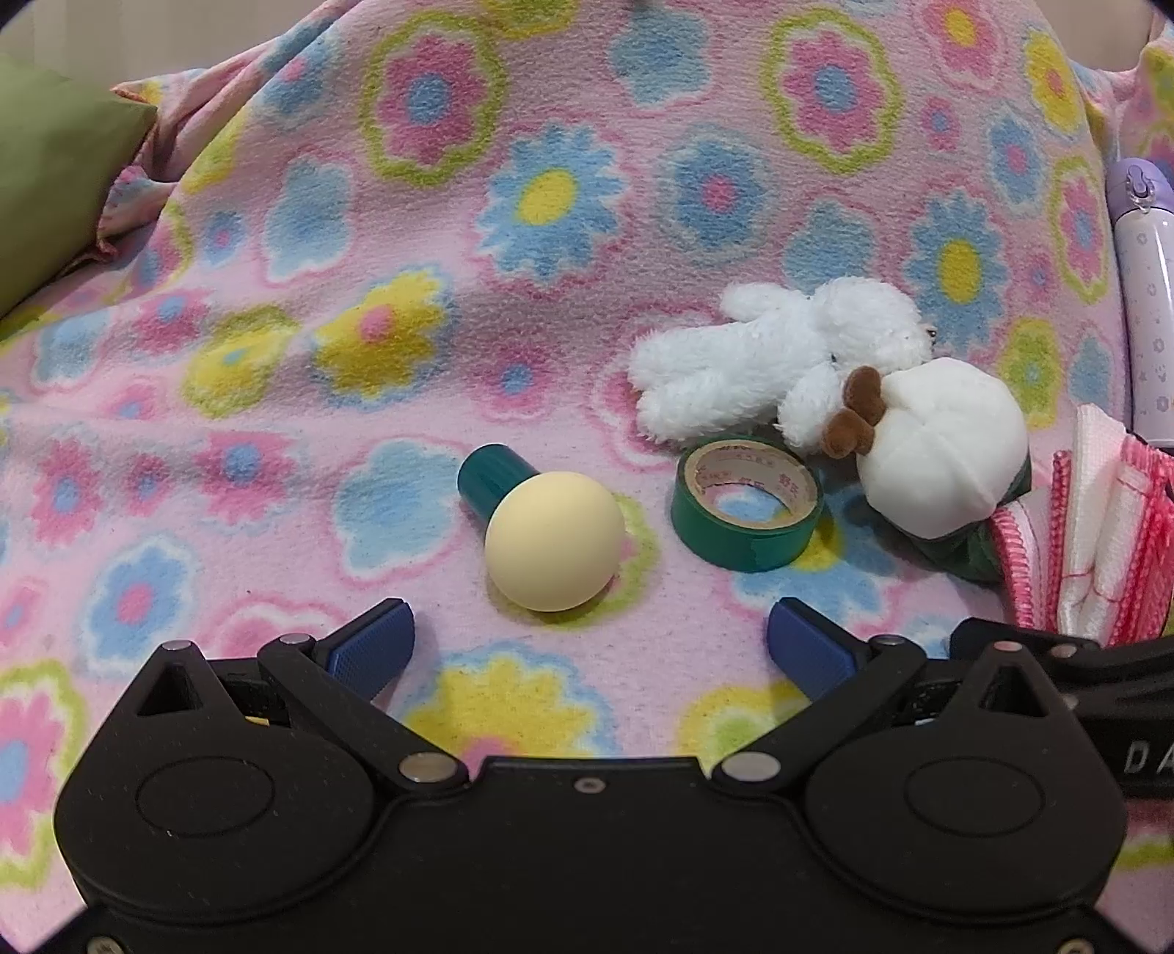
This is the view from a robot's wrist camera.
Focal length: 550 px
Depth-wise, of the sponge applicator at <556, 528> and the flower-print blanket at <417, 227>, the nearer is the sponge applicator.
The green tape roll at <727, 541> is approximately 0.045 m in width.
